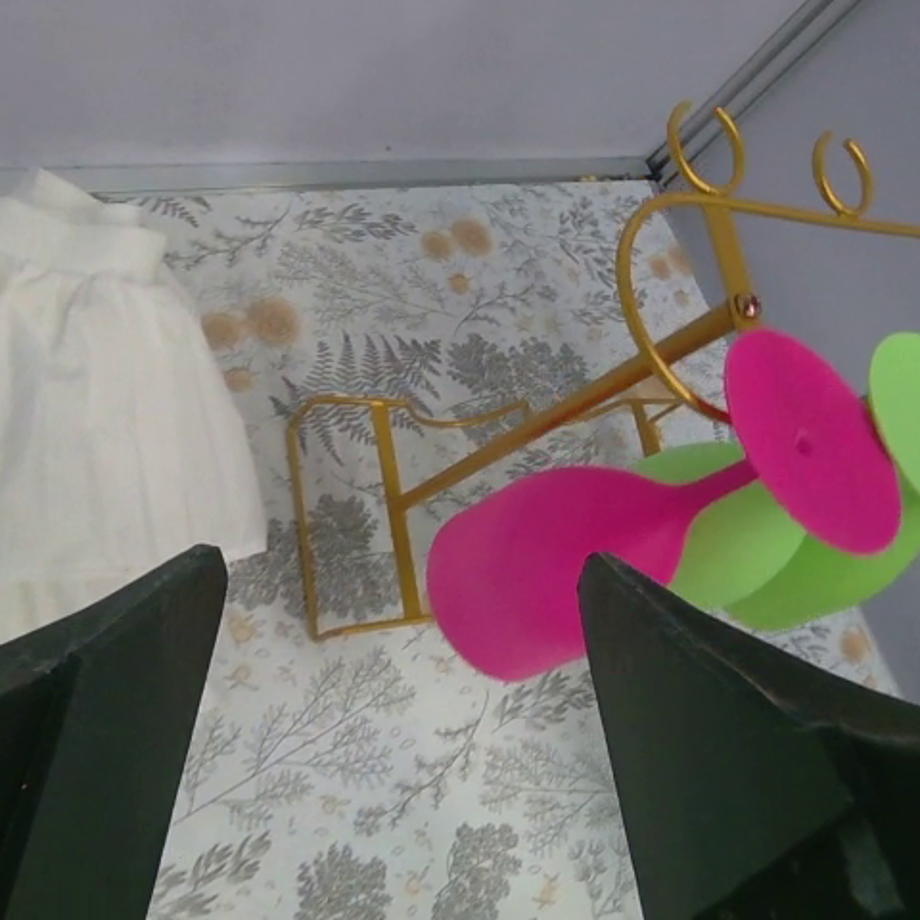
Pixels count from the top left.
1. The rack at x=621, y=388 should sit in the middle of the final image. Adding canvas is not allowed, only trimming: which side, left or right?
left
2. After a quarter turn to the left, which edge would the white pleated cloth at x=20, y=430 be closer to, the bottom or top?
bottom
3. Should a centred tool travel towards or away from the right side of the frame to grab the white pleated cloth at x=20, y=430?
away from
